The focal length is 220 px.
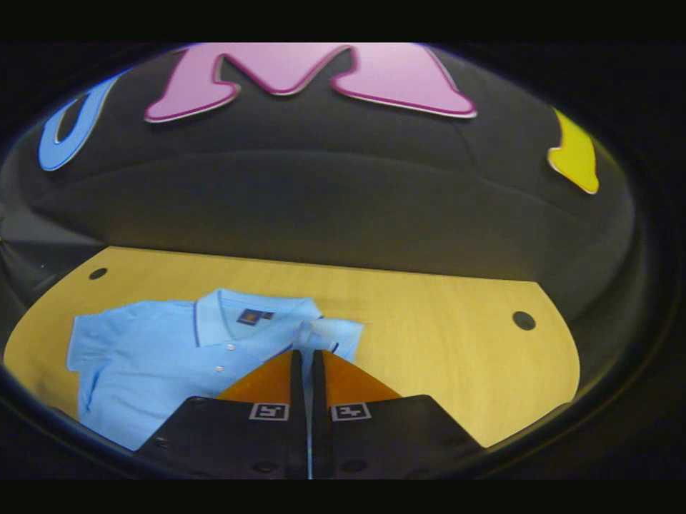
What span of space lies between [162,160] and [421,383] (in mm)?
497

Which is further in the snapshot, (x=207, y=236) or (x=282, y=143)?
(x=207, y=236)

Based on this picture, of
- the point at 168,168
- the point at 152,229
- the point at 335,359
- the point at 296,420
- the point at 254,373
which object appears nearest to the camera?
the point at 296,420

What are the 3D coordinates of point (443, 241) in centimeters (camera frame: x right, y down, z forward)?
(17.1, -3.2, 33.3)

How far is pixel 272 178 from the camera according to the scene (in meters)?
0.253

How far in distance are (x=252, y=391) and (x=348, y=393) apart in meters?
0.046

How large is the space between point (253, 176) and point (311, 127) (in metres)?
0.109

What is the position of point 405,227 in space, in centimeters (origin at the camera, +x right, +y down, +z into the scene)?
(9.6, -5.2, 31.7)

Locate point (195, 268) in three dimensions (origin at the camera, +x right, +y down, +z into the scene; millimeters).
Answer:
(-281, 21, 346)

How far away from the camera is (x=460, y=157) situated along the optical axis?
0.697ft

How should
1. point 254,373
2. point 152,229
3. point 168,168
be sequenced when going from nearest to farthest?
point 254,373, point 168,168, point 152,229

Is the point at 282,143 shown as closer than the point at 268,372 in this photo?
No

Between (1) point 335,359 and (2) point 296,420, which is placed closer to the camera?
(2) point 296,420

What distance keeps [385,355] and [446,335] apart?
0.113 m

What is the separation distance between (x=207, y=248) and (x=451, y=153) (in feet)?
1.507

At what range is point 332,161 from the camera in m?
0.238

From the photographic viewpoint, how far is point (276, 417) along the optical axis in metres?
0.054

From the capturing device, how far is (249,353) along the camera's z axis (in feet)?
0.693

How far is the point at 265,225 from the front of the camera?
0.322 meters

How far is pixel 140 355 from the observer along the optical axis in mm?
150

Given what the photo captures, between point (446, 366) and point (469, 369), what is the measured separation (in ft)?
0.148

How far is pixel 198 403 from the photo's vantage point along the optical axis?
0.165 feet

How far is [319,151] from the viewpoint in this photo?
0.226 meters
